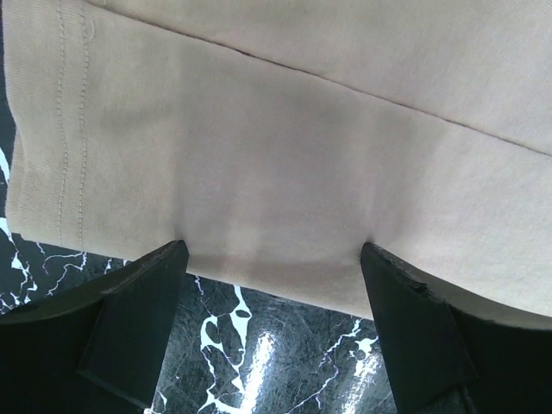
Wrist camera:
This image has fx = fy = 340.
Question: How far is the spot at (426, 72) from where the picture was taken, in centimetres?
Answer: 12.9 cm

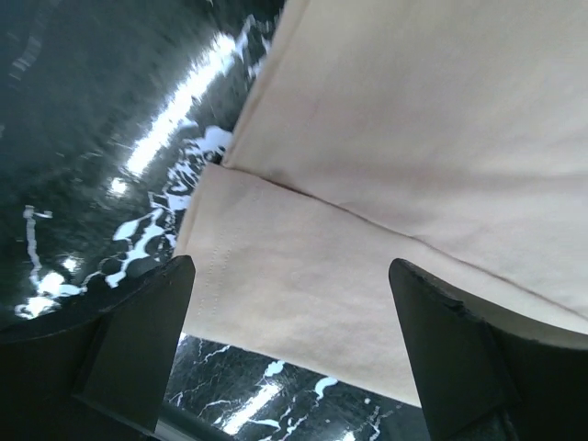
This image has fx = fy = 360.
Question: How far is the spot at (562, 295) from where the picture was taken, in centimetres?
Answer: 20.0 cm

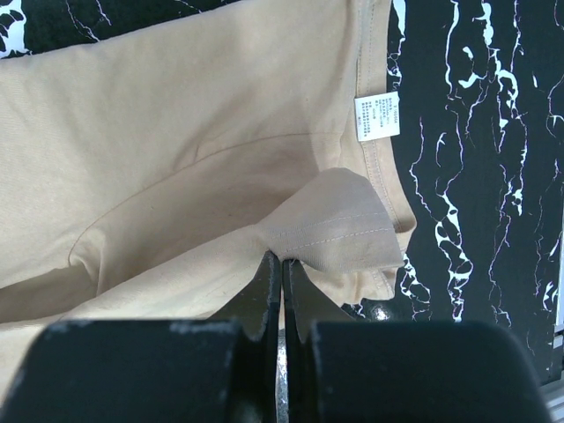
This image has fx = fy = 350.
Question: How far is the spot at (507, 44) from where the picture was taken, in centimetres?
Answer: 26.1 cm

